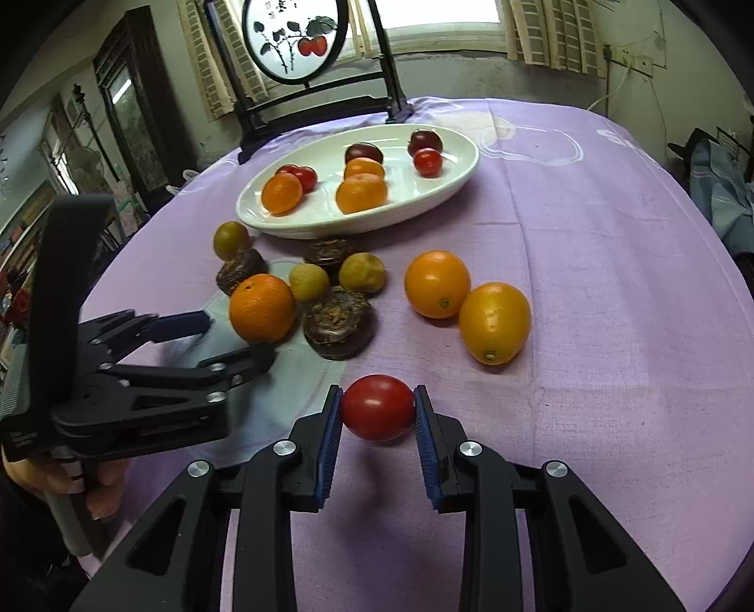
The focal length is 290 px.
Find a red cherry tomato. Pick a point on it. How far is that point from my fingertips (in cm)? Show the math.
Where the fingertips would meet: pixel (380, 400), depth ≈ 12.9 cm
Red cherry tomato: pixel (377, 407), depth ≈ 10.6 cm
Ahead = object depth - fingertip depth = 10.6 - 12.9 = -2.3 cm
Right of the fingertips ≈ -0.2 cm
Down from the fingertips ≈ -0.4 cm
Distance = √(ahead² + right² + down²) = √((-2.3)² + (-0.2)² + (-0.4)²) = 2.3 cm
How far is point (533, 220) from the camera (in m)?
0.200
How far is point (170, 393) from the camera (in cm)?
9.3
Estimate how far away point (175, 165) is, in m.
1.141
